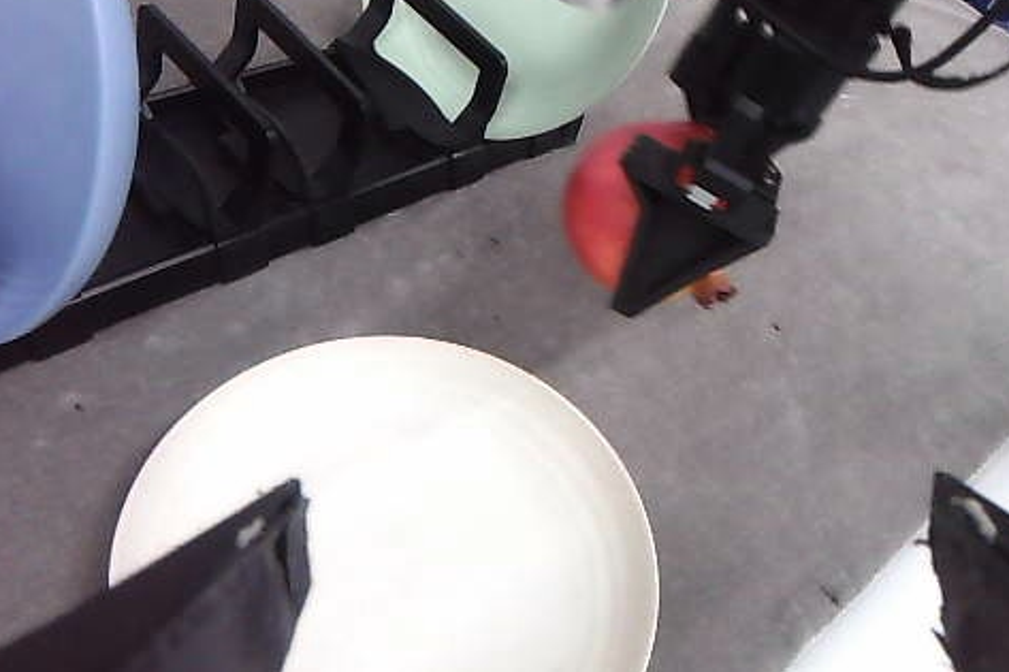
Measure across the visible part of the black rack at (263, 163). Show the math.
Real span ≈ 13.4 cm
Edges: (140, 9), (248, 273)
Span in the image = √((248 - 140)² + (273 - 9)²) = 285 px
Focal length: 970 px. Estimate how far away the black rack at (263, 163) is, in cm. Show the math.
Distance = focal length × real span / span in the image = 970 × 13.4 / 285 = 45.6 cm
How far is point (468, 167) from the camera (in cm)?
55.2
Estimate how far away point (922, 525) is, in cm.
49.4
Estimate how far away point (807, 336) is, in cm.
56.2
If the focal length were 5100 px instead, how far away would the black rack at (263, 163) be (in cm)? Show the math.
Distance = focal length × real span / span in the image = 5100 × 13.4 / 285 = 239.8 cm
